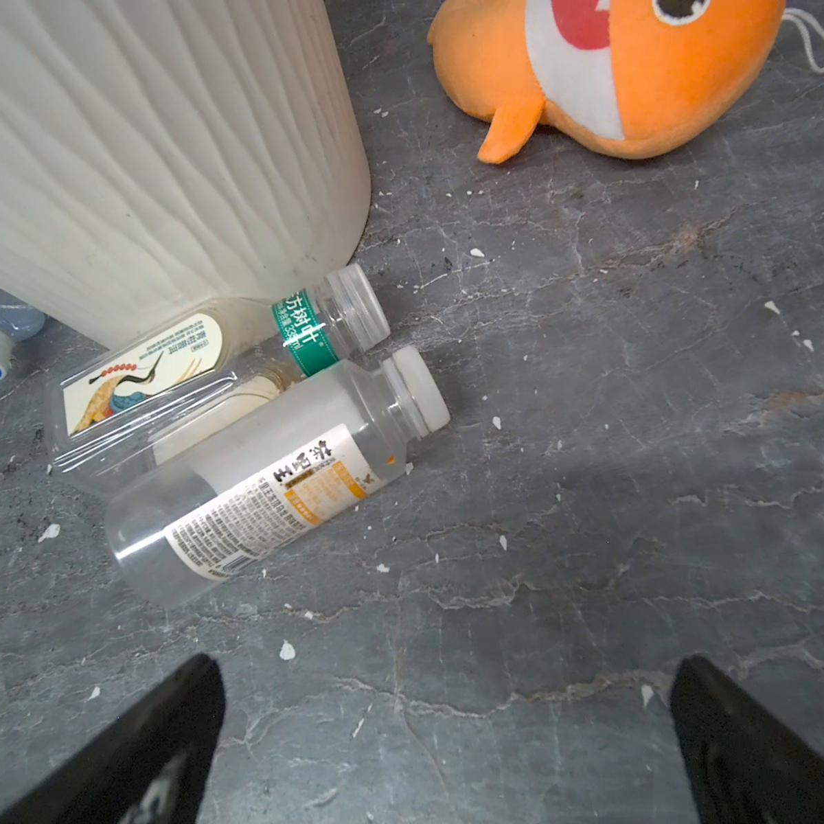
Input: If I jog the gripper right, will it be heading away from the plush shark? Reply YES or NO.
Output: NO.
Input: Considering only the image's vertical axis, to reach the plush shark, which way does the white-label bottle at <261, 485> need to move?
Output: up
Input: in this photo, which way does the white-label bottle at <261, 485> have to slide to end up at the plush shark: right or left?
Output: right
Input: In which horizontal direction in the image must the crane-label bottle at <154, 389> be moved to line up with the gripper?
Output: right
Input: Direction in the image for moving the plush shark to the crane-label bottle at <154, 389>? Answer up or down.
Output: down
Input: After a forward step of 40 cm, would the gripper's fingertips sit beyond the plush shark? Reply YES or NO.
Output: YES.
Input: Assess: does a 8 cm forward motion of the gripper leave the fingertips short of the crane-label bottle at <154, 389>? Reply YES or NO.
Output: YES.
Input: If we drive the gripper forward 4.7 cm, do the fingertips go past the point where they'd be even with the white-label bottle at <261, 485>? Reply YES or NO.
Output: NO.
